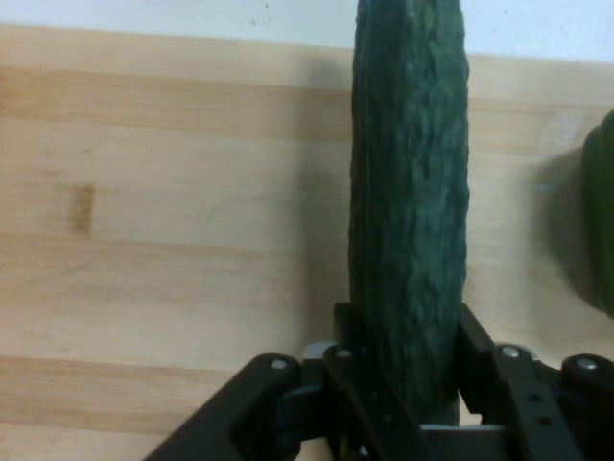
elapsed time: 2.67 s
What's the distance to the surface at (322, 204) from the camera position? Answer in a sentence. The range from the camera to the surface at (322, 204) is 24.0 cm.
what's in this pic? A black robotic gripper with a cucumber between its fingers, over a light wooden board.
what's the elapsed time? The elapsed time is 2.67 s.
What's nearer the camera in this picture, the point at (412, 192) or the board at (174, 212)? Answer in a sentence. Looking at the point at (412, 192) and the board at (174, 212), what sits nearer the lens is the point at (412, 192).
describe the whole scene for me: A black gripper is at the bottom of the view, with a long, dark green, bumpy cucumber upright between its fingers. Behind it is a light wooden surface with a white area along the top. Part of another green object shows at the right edge.
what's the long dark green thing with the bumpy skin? A cucumber
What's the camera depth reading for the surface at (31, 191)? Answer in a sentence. The z-distance from the camera to the surface at (31, 191) is 23.9 cm.
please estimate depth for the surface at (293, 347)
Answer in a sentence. Looking through the camera, the surface at (293, 347) is about 22.7 cm away.
